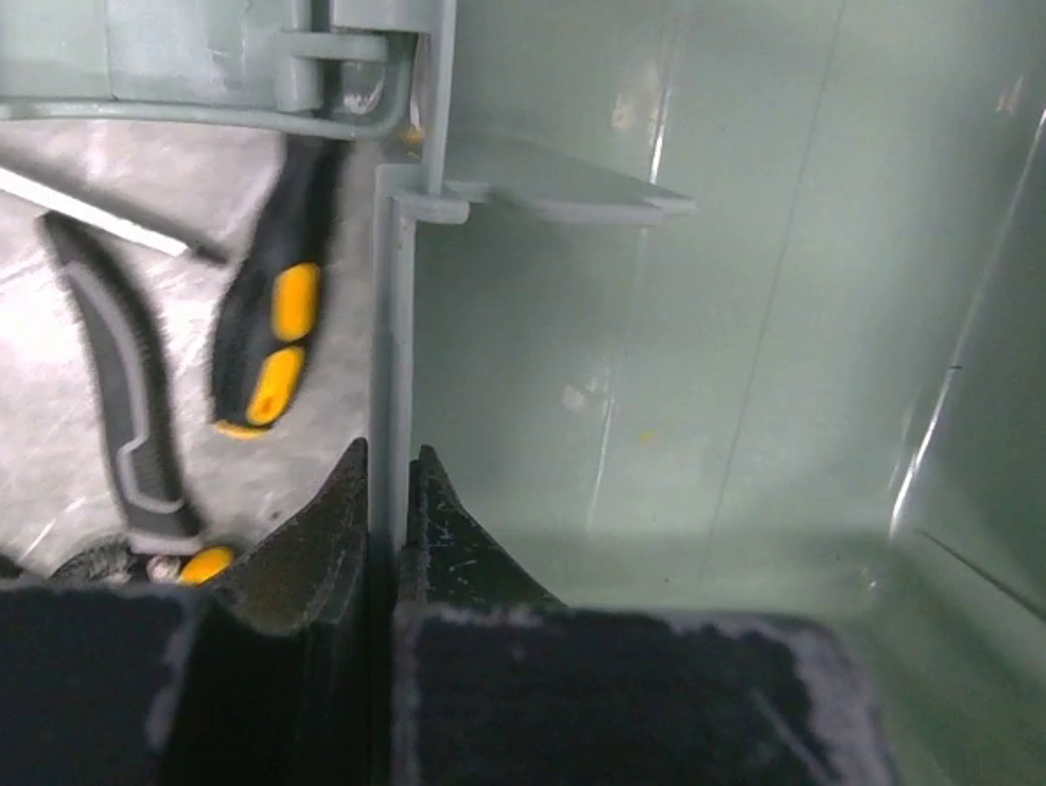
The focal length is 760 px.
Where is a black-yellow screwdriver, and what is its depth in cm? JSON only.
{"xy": [277, 291], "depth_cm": 19.4}
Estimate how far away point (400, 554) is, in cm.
9.2
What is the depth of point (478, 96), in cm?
18.5
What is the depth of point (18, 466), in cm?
22.1
